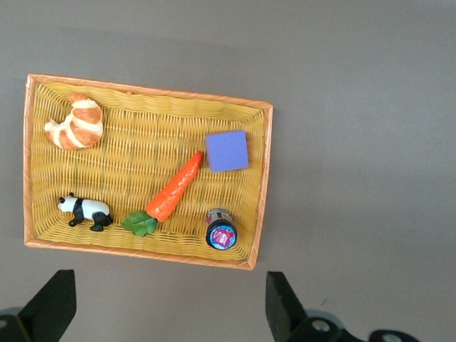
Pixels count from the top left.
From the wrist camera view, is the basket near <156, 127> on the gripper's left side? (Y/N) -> Y
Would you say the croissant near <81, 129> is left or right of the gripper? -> Left
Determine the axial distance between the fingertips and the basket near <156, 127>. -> About 42 cm
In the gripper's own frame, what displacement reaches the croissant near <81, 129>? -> 17 cm left / 9 cm up / 37 cm forward
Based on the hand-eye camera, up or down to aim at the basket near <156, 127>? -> Up
